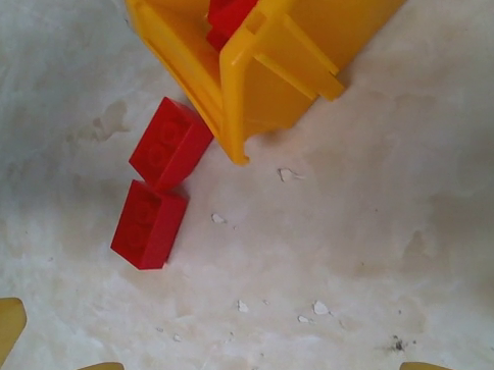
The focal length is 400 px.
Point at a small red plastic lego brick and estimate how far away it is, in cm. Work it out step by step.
Position in the image: (176, 139)
Edges: (144, 133), (196, 162)
Size in pixels = sqrt((196 - 144)^2 + (162 - 133)^2) = 60 px
Real size: about 3.6 cm
Depth = focal length * real size / size in pixels = 400 * 3.6 / 60 = 24.0 cm
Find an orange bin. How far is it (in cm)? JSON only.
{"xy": [305, 30], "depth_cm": 15.1}
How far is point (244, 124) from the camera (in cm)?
17.8
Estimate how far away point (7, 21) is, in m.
0.398
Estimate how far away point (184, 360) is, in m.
0.250
